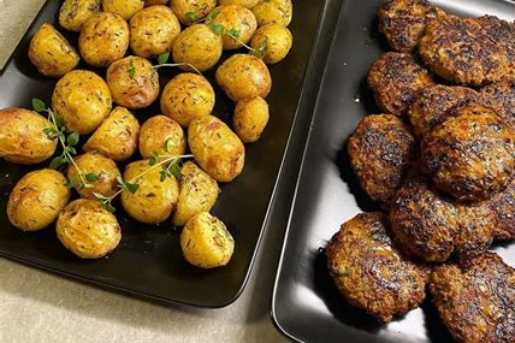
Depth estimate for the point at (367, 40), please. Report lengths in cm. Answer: That's 81.6 centimeters.
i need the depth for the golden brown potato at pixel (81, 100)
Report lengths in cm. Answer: 67.3 centimeters.
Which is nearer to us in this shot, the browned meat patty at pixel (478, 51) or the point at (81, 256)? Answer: The point at (81, 256).
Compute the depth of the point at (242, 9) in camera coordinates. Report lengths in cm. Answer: It's about 74.4 centimeters away.
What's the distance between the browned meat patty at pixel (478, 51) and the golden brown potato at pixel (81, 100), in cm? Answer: Roughly 32.0 centimeters.
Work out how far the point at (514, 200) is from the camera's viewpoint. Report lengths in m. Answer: Approximately 0.711 meters.
